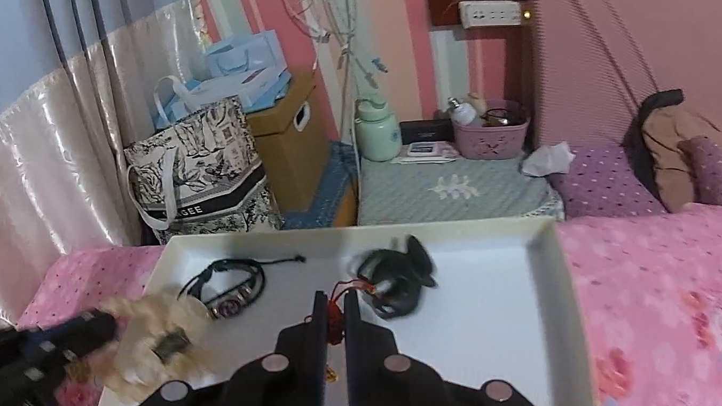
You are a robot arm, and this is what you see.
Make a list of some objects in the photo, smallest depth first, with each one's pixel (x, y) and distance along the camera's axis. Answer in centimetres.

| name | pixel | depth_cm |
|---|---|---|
| black white tote bag | [204, 172] | 52.6 |
| white power strip | [488, 13] | 57.4 |
| white crumpled tissue | [545, 161] | 62.1 |
| brown cardboard box | [292, 143] | 70.1 |
| light blue paper bag | [234, 55] | 70.6 |
| pink plastic basket | [501, 142] | 71.0 |

